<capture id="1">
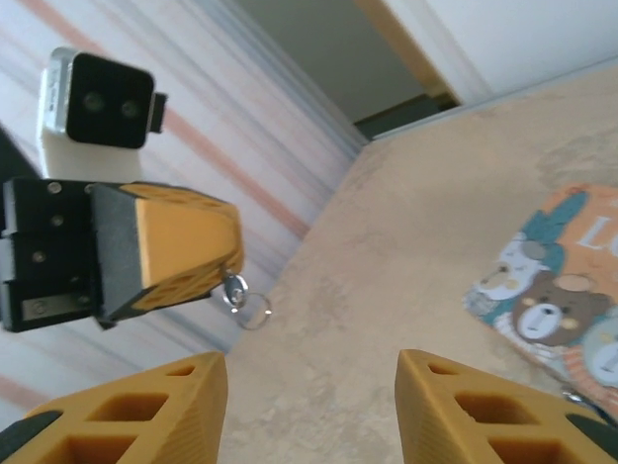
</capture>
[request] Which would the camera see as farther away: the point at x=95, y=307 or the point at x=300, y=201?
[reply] the point at x=300, y=201
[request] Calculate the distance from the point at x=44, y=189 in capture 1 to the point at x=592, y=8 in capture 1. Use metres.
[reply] 0.656 m
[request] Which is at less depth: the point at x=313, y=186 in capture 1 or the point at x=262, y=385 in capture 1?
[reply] the point at x=262, y=385 in capture 1
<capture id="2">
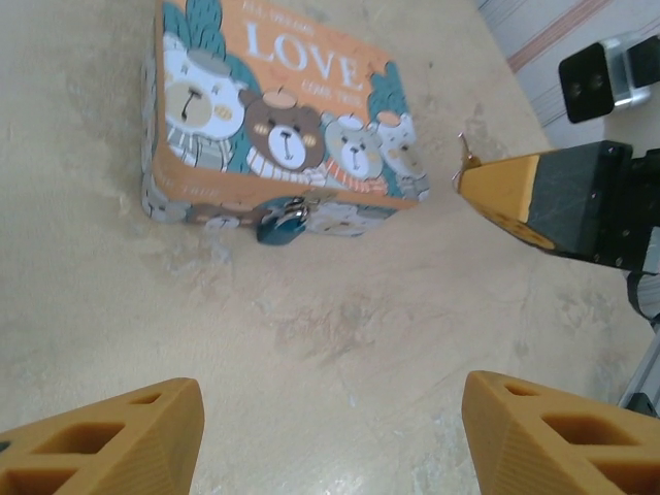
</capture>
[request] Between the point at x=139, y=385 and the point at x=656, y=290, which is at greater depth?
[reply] the point at x=656, y=290
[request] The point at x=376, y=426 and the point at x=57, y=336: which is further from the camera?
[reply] the point at x=376, y=426
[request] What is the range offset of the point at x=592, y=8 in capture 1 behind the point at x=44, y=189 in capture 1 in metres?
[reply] 0.338 m
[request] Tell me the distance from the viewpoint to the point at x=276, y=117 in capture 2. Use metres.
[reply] 0.224 m
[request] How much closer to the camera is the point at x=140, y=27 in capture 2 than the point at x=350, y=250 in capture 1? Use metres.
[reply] 0.353 m
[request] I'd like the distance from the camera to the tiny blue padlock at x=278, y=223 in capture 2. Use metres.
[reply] 0.255 m
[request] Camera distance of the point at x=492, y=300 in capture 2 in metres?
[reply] 0.394 m
